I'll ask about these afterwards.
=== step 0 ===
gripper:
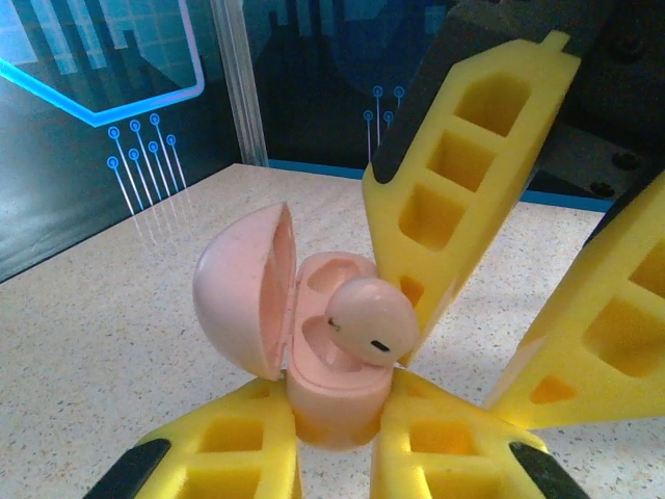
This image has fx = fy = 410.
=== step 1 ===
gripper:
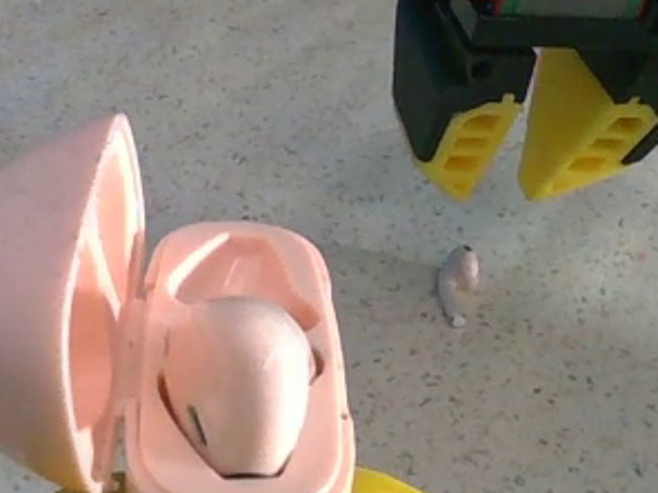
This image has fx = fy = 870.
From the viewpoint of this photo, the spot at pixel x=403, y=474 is 27 cm away.
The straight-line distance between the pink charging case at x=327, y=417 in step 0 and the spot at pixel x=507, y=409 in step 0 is 3 cm.
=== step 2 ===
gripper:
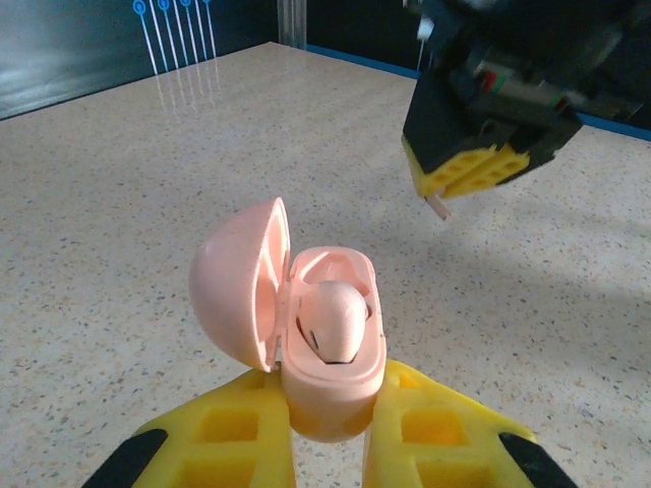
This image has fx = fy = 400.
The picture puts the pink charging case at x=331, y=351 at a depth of 7 cm.
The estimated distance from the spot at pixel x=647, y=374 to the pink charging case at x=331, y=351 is 25 cm.
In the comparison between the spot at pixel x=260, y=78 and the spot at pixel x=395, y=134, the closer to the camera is the spot at pixel x=395, y=134.
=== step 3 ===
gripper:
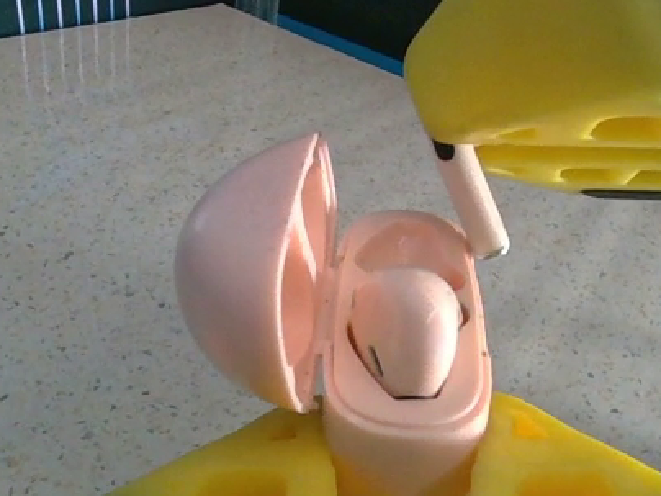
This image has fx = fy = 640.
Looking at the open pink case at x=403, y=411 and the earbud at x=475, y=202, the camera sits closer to the open pink case.
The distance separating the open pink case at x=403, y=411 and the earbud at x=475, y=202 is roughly 4 cm.
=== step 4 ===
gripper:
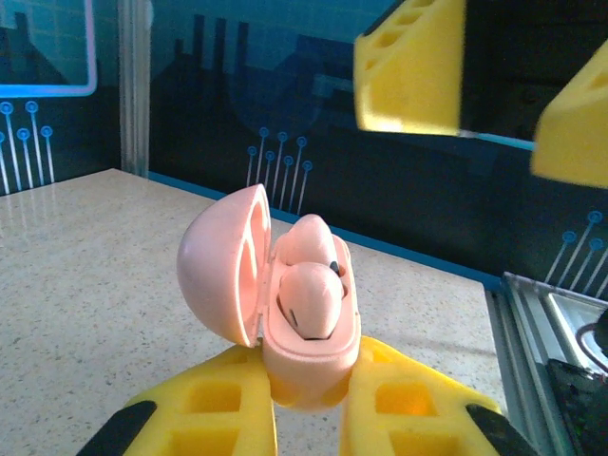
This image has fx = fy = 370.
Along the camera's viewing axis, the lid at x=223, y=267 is 7 cm out.
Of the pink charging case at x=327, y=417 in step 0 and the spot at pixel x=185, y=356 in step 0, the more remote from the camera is the spot at pixel x=185, y=356 in step 0.
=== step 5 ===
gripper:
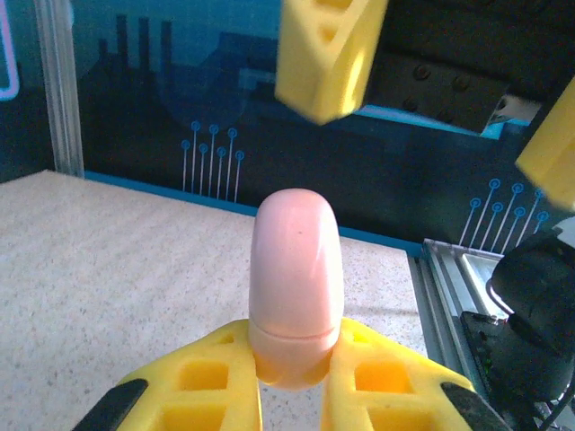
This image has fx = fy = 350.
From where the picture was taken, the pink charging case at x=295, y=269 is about 7 cm away.
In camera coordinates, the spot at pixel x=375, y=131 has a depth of 59 cm.
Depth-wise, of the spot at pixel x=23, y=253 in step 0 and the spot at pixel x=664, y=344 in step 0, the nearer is the spot at pixel x=664, y=344 in step 0.
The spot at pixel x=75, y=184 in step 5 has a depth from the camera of 65 cm.
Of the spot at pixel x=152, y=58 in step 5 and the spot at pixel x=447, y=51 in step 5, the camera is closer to the spot at pixel x=447, y=51 in step 5.
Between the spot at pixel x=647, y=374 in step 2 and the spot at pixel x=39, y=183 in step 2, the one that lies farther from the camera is the spot at pixel x=39, y=183 in step 2.
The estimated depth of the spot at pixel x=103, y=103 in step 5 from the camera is 68 cm.
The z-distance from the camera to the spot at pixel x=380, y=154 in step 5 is 60 cm.
